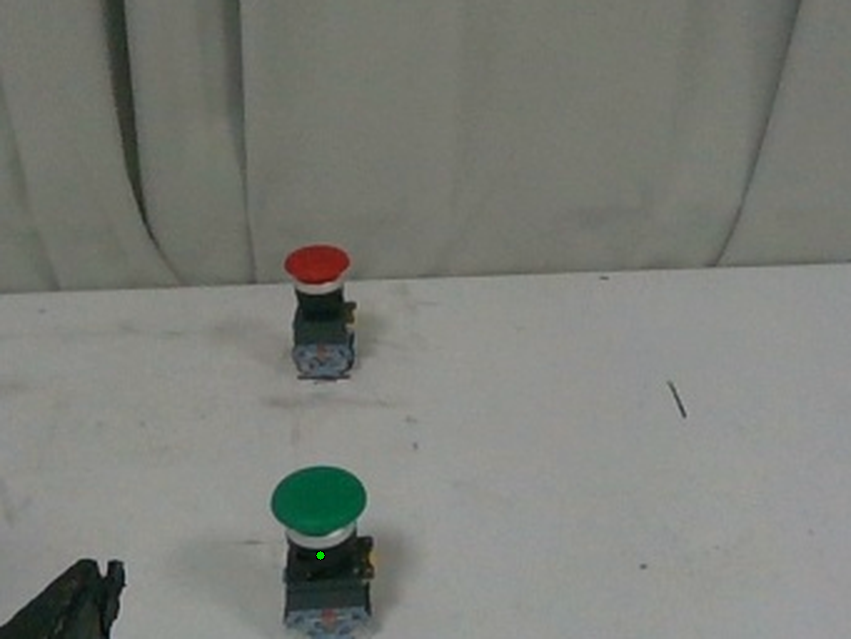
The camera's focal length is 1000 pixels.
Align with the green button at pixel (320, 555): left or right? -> Left for the green button at pixel (320, 555).
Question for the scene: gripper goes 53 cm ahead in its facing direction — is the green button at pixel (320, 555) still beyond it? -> no
